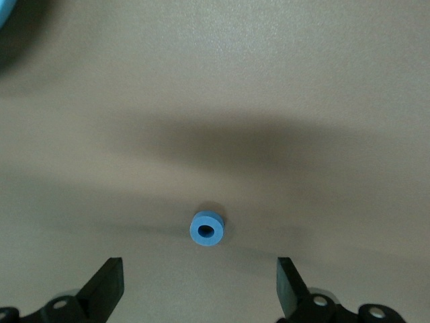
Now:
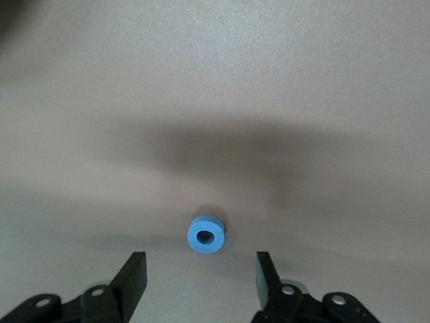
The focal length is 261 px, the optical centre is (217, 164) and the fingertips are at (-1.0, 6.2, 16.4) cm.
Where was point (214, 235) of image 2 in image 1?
[214, 230]
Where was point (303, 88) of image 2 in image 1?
[303, 85]
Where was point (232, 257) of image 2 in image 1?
[231, 249]
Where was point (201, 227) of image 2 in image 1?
[202, 222]
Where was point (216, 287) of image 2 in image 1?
[216, 277]
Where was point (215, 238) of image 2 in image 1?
[215, 232]
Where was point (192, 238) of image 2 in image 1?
[194, 232]
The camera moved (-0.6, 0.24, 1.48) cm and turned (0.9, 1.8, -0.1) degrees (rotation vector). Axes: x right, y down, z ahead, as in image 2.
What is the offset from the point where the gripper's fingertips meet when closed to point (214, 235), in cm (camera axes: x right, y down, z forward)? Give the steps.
Match in image 1: (214, 230)
Lens distortion: small
Corrected for the turn = (214, 230) rotated by (-0.9, -1.8, 0.1) degrees = (206, 234)
Disparity in x = 206 - 214 = -8 px, too small to triangulate
Depth by eye: about 17.2 cm
Right of the camera = (x - centre x) * depth / focal length = (214 - 217) * 17.2 / 261 = -0.2 cm
Down from the camera = (y - centre y) * depth / focal length = (235 - 164) * 17.2 / 261 = 4.7 cm
From the fingertips = (right, down, depth) - fingertips = (-0.2, 4.7, 17.2) - (-1.0, 6.2, 16.4) = (0.8, -1.5, 0.8) cm
Would the fingertips close on that exact spot? maybe
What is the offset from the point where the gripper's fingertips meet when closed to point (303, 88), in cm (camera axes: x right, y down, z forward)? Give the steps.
Match in image 1: (303, 85)
Lens distortion: small
Corrected for the turn = (303, 85) rotated by (-0.9, -1.8, 0.1) degrees = (294, 90)
Disparity in x = 294 - 303 = -9 px, too small to triangulate
Depth by eye: about 14.5 cm
Right of the camera = (x - centre x) * depth / focal length = (303 - 217) * 14.5 / 261 = 4.8 cm
Down from the camera = (y - centre y) * depth / focal length = (88 - 164) * 14.5 / 261 = -4.2 cm
From the fingertips = (right, down, depth) - fingertips = (4.8, -4.2, 14.5) - (-1.0, 6.2, 16.4) = (5.8, -10.4, -1.9) cm
Would the fingertips close on that exact spot? no
